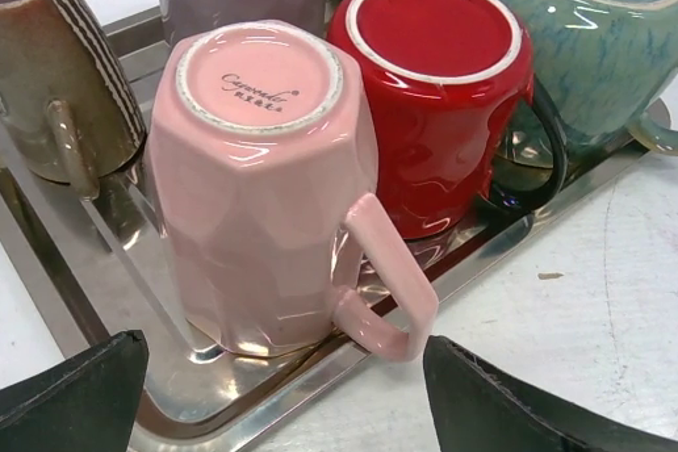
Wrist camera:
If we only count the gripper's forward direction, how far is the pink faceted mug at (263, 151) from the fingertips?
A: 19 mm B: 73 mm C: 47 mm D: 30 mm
D: 30 mm
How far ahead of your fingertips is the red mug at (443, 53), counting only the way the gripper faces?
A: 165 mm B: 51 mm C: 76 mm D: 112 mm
D: 112 mm
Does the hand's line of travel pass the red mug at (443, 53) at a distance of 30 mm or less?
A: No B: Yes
A: No
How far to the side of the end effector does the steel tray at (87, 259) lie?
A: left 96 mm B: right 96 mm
A: left 96 mm
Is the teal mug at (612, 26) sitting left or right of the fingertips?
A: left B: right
B: right
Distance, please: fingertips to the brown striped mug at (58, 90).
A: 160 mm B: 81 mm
A: 160 mm
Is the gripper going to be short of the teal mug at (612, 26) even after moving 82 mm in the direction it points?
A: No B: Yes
B: Yes
